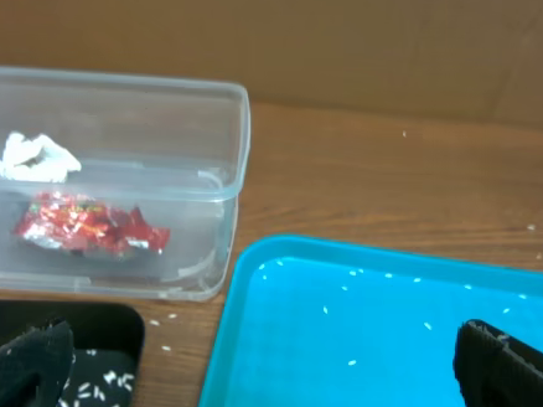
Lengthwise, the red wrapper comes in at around 9.8 cm.
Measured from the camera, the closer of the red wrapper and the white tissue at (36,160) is the red wrapper.
